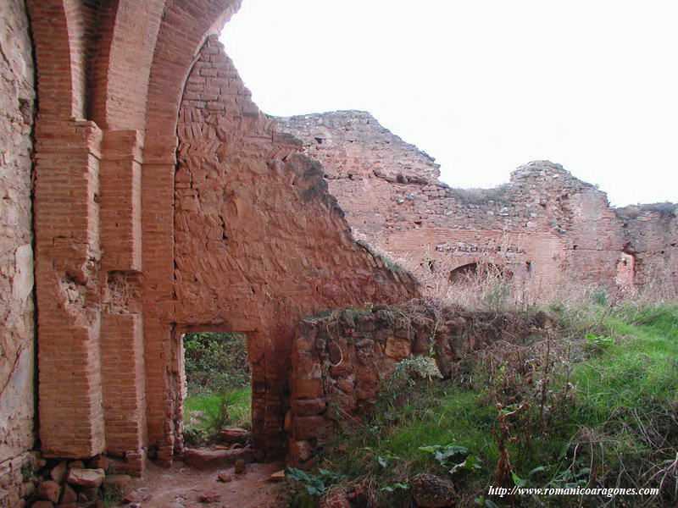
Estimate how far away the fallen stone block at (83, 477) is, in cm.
500.4
